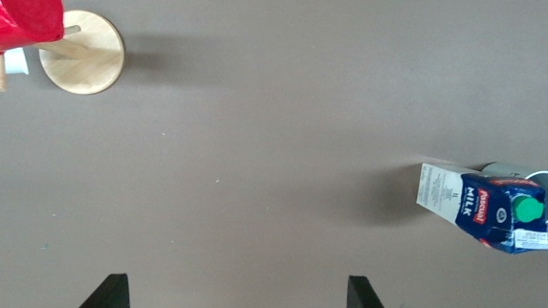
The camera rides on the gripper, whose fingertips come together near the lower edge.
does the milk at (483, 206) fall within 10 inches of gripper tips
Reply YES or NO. NO
